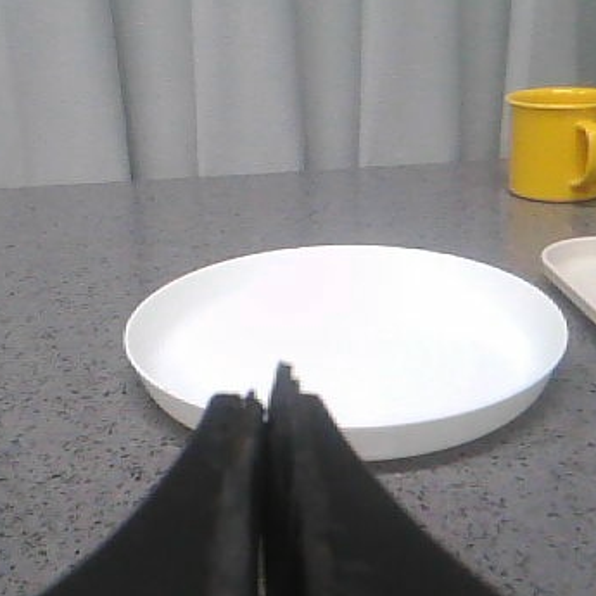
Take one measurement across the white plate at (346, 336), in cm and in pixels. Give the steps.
Real size: about 17.1 cm
Edge pixels: (126, 353), (565, 353)
Size in pixels = 565 - 126 = 439 px
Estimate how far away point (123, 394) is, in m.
0.352
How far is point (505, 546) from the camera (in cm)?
25.0
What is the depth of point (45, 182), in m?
0.698
